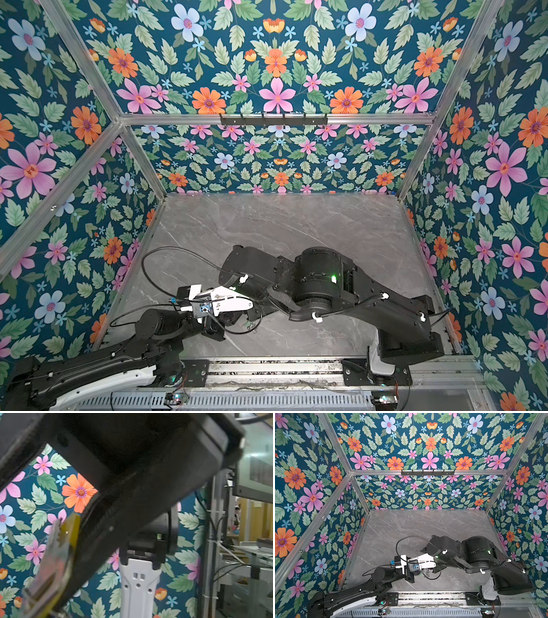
Q: Give me the direct distance from pixel (21,501) to pixel (134,522). In millimetres, please. Roughly is fine. Return JSON.
A: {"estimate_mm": 717}
Q: distance pixel (136,450) and pixel (207,564)
In millimetres, please. Roughly is fine. Return JSON.
A: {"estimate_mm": 685}
Q: Could you estimate how much farther pixel (207,564) is from the camera than pixel (134,522)? In millimetres, please. Roughly is fine. Return JSON.
A: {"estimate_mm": 668}
Q: Which is the more distant of pixel (106,481) and pixel (30,477)? Return JSON.
A: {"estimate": "pixel (30,477)"}
Q: what is distance of pixel (21,501) to the camera
In millimetres, please. Roughly is fine. Return JSON.
A: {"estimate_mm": 700}
Q: camera to pixel (89,465) distance pls
In millimetres, please. Roughly is fine. Return JSON.
A: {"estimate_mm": 125}
